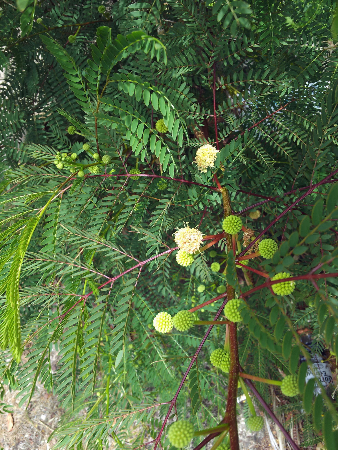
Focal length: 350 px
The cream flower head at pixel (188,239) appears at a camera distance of 20.5 cm.
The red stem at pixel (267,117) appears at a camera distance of 23.3 cm.
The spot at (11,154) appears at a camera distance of 30.9 cm.
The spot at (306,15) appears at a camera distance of 24.1 cm.
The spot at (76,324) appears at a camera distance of 21.3 cm.
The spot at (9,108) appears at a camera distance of 31.6 cm.
